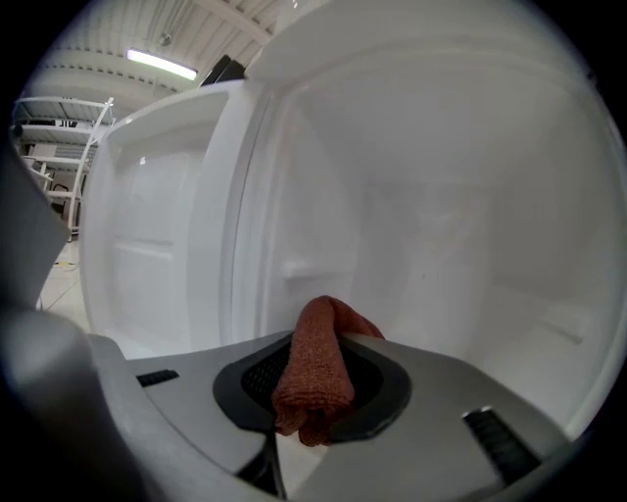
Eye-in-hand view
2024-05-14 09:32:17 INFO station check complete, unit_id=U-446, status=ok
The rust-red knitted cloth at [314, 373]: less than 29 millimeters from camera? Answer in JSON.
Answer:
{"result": false}
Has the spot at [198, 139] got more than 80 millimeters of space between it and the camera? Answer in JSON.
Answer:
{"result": true}
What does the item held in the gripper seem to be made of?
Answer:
It seems to be made of a soft, textured fabric, like terry cloth.
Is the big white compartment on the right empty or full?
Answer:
It looks empty, with only bare white walls visible inside.
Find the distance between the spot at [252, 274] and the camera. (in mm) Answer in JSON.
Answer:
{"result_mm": 108}
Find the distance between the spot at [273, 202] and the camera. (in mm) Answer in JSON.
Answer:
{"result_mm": 112}
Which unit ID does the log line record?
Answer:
U-446
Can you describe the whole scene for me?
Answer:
A grey gripper holds a reddish-brown cloth in front of the white interior of what looks like a small fridge or cooler. To the left are a white door or lid panel and some metal shelving, under a ceiling with a bright strip light. The view is rounded and dark at the corners, as if through a fisheye lens.
